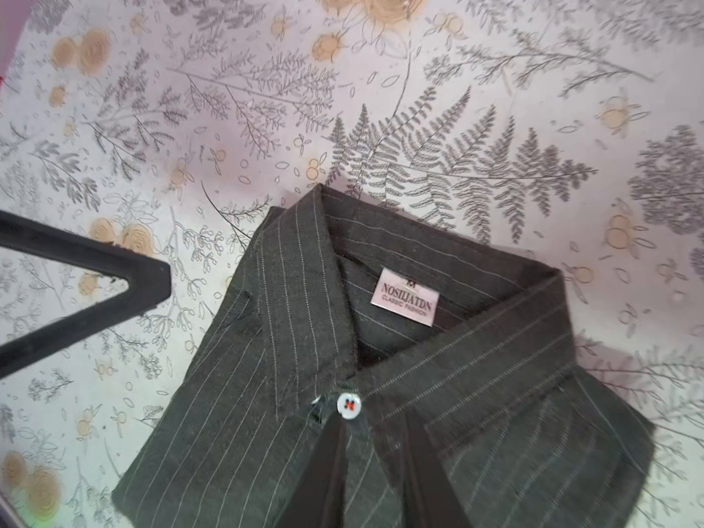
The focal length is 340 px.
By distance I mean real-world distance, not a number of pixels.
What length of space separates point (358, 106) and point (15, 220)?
0.586 feet

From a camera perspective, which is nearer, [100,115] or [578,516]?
[578,516]

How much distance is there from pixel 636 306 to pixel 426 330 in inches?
4.23

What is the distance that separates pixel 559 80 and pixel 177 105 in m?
0.28

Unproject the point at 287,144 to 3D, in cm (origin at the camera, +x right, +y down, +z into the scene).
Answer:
(-4.5, -8.0, 23.6)

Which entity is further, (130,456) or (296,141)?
(130,456)

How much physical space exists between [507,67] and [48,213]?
0.39 metres

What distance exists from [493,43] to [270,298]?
19.3 centimetres

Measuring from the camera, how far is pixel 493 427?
152 millimetres

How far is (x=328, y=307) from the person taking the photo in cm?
17.8

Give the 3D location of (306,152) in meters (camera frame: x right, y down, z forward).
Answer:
(-0.031, -0.073, 0.231)

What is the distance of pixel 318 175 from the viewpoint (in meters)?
0.23

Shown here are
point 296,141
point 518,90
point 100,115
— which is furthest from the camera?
point 100,115

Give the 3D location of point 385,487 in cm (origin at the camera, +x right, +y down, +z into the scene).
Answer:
(1.6, 9.8, 16.4)

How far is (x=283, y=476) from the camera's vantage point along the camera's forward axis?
18.1 cm

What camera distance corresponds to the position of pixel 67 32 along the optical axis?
12.74 inches

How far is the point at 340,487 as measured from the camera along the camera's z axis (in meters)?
0.08

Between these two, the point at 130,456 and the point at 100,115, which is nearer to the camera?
the point at 130,456

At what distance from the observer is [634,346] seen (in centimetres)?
16.2

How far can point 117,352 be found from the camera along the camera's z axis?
28.1cm

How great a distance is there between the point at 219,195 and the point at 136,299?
0.12m

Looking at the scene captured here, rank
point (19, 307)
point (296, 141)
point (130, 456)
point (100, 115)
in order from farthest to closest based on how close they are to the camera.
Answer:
point (19, 307) > point (100, 115) > point (130, 456) > point (296, 141)

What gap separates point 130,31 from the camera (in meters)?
0.29
